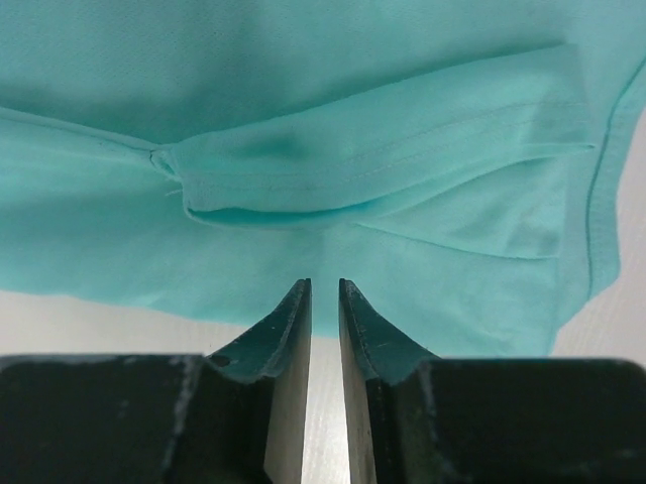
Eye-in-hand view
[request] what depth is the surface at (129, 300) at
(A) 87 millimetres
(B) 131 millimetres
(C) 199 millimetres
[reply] (C)
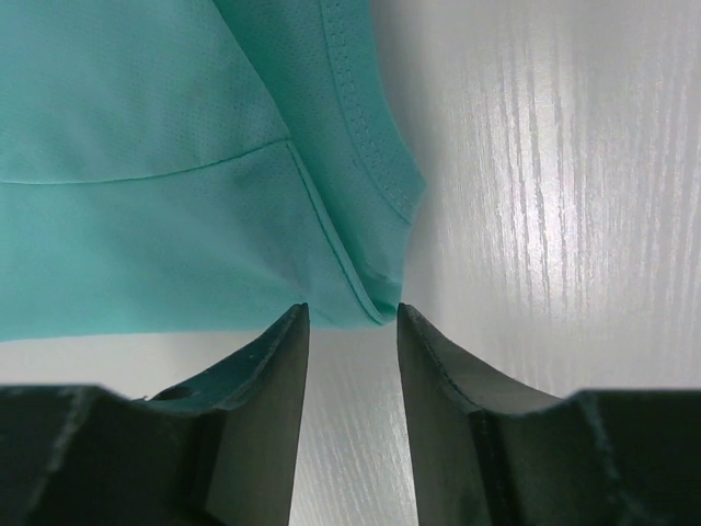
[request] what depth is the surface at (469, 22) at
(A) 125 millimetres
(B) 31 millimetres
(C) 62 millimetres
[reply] (A)
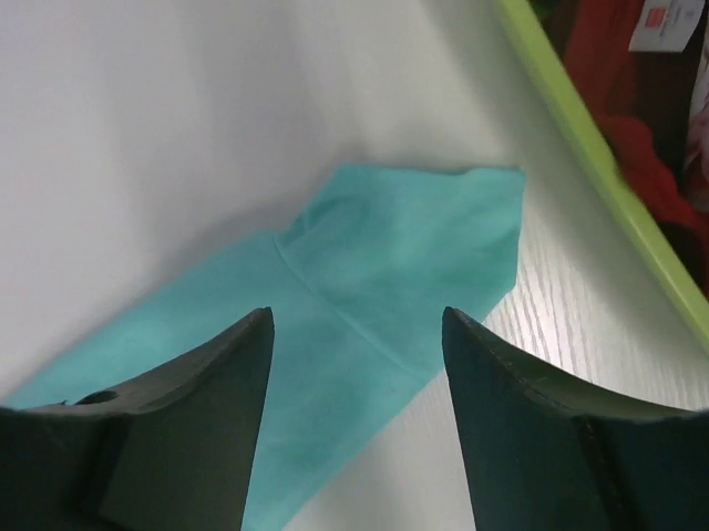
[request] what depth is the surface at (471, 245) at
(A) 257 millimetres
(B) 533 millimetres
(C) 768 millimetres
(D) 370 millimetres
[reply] (A)
